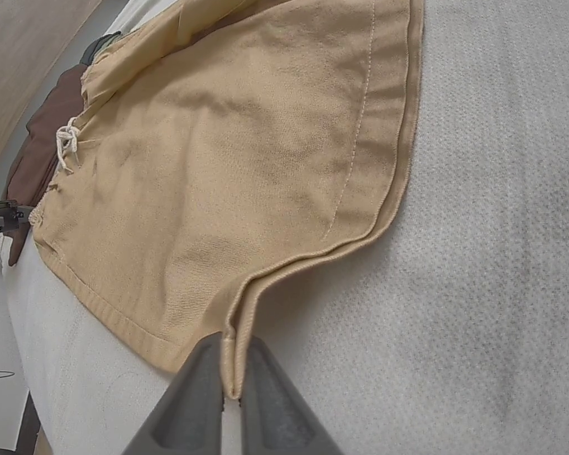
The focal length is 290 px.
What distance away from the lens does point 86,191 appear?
9.11 inches

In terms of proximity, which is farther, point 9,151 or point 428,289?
point 9,151

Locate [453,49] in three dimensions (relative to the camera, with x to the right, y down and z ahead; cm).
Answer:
(7.6, -7.2, 10.3)

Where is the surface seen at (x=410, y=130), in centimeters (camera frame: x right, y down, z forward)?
(4.8, -3.4, 10.2)

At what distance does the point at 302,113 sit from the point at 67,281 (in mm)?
223

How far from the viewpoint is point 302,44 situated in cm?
13.9

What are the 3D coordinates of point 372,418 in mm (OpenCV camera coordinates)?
(28, 57, 80)

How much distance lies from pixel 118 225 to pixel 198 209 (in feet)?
0.28

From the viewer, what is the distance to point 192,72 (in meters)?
0.19

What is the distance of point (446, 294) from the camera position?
83 mm

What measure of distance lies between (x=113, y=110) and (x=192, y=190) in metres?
0.21

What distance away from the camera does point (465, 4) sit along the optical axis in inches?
4.09

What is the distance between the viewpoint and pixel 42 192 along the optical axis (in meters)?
0.39

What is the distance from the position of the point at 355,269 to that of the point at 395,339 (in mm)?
26

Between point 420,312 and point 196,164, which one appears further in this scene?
point 196,164

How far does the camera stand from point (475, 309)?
0.08 meters

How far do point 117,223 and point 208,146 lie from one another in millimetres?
93

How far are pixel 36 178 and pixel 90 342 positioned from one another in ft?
1.29

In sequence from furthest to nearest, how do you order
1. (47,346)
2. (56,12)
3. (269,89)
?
(56,12) → (47,346) → (269,89)

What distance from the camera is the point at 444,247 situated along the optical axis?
0.09 metres

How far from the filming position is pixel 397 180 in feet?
0.33

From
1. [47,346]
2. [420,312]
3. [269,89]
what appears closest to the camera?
[420,312]

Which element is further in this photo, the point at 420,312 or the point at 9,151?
the point at 9,151
